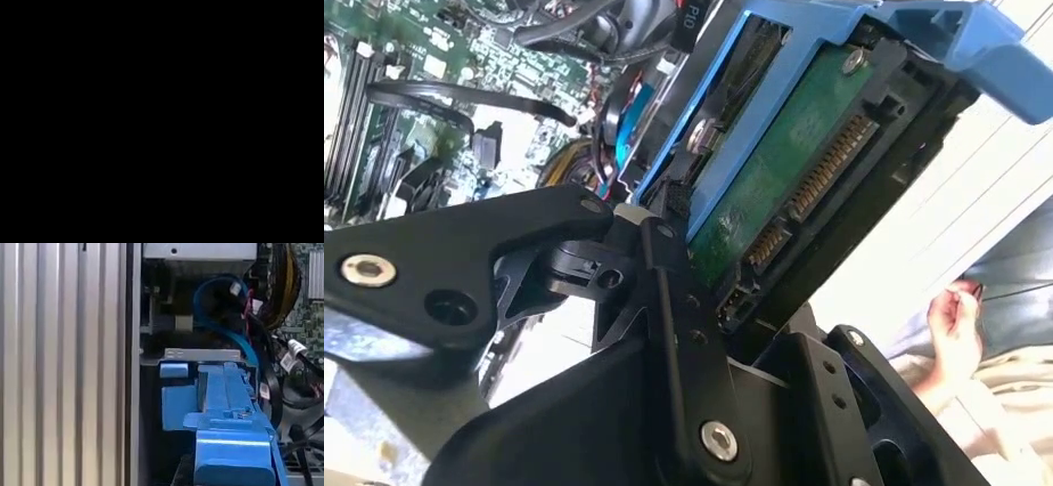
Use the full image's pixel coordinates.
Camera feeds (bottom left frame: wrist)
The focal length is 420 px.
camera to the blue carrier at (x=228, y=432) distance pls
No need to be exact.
121mm
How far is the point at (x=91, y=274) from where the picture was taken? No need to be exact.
398mm
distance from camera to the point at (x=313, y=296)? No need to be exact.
357mm
